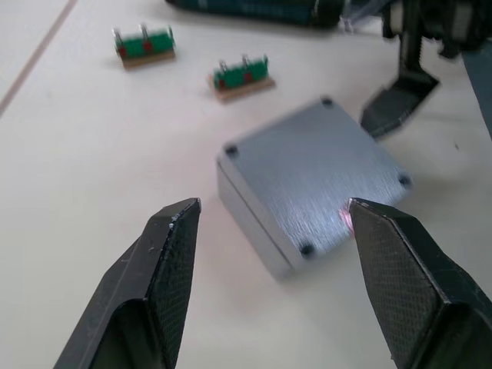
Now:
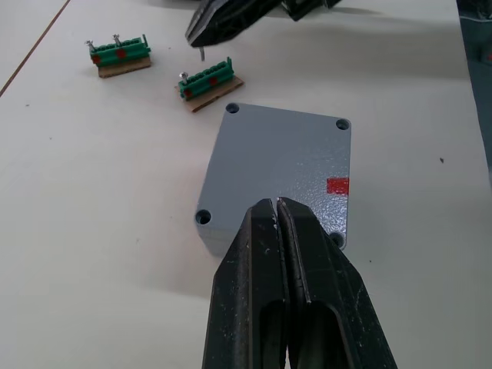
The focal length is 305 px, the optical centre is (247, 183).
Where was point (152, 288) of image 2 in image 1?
[207, 275]
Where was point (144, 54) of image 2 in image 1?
[170, 48]
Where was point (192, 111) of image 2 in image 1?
[223, 102]
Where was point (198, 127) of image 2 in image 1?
[232, 119]
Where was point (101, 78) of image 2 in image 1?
[125, 70]
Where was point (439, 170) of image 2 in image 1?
[455, 160]
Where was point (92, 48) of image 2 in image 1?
[118, 39]
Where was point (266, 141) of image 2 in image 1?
[327, 125]
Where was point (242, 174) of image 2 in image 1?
[310, 154]
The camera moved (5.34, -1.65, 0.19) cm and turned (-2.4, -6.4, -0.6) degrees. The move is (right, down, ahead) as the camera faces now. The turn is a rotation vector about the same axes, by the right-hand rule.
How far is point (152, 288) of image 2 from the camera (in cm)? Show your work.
Same point in image 1: (207, 275)
Lens distortion: small
Without the rotation = (207, 275) rotated by (2.4, 6.4, 0.6) degrees = (241, 260)
Disparity in x = 241 − 152 = 89 px
Pixels from centre = 241 − 247 = -6 px
Depth = (focal length × move right − pixels from centre × move ahead) / disparity = (305 × 5.34 − (-6) × 0.19) / 89 = (1628.7 − (-1.14)) / 89 = 1629.84 / 89 = 18.3 cm
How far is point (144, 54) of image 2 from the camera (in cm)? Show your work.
Same point in image 1: (170, 48)
Lens distortion: small
Without the rotation = (170, 48) rotated by (2.4, 6.4, 0.6) degrees = (206, 35)
Disparity in x = 206 − 144 = 62 px
Pixels from centre = 206 − 247 = -41 px
Depth = (focal length × move right − pixels from centre × move ahead) / disparity = (305 × 5.34 − (-41) × 0.19) / 62 = (1628.7 − (-7.79)) / 62 = 1636.49 / 62 = 26.4 cm
